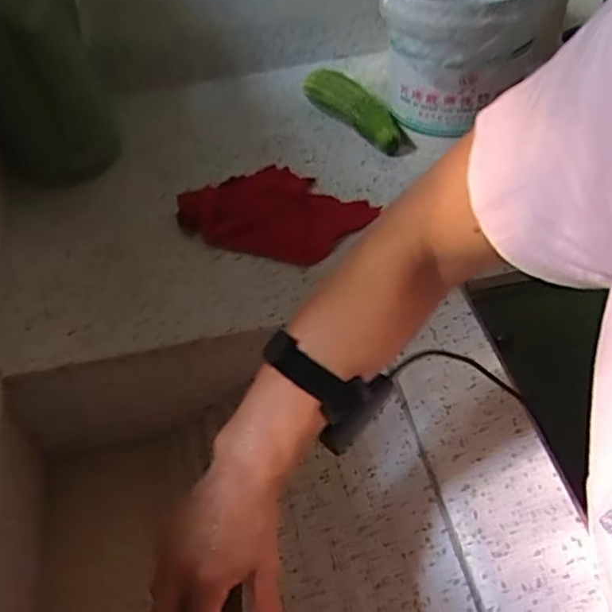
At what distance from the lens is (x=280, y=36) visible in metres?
1.103

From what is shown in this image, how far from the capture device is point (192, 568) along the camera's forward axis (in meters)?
0.401

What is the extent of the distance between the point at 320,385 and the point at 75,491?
53.5 centimetres

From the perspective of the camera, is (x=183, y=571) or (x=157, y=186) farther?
(x=157, y=186)

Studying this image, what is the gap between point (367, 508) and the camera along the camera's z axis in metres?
0.613

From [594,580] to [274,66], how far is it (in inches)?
36.16

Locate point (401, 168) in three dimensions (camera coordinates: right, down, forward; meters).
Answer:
(0.134, -0.191, 0.917)

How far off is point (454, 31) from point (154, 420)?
1.991 ft

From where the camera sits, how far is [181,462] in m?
0.826

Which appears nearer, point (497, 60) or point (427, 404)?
point (427, 404)

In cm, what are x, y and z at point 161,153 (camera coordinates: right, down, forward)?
(-20.5, -21.3, 91.9)

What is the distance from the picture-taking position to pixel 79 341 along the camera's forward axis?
0.719 metres

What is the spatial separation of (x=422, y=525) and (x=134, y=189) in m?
0.605

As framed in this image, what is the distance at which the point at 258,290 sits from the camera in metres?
0.759

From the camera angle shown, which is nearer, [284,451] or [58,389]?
[284,451]

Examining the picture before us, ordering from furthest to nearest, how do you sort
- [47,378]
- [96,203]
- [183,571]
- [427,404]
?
1. [96,203]
2. [47,378]
3. [427,404]
4. [183,571]

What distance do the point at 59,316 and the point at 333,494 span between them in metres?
0.387

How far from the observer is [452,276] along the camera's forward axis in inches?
16.27

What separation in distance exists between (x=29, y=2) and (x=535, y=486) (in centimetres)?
87.6

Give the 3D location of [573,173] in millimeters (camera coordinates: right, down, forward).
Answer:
(120, -58, 293)

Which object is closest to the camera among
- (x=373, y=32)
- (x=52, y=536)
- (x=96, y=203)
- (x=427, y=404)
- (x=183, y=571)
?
(x=183, y=571)

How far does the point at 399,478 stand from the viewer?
610 millimetres

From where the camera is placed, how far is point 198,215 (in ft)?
2.767
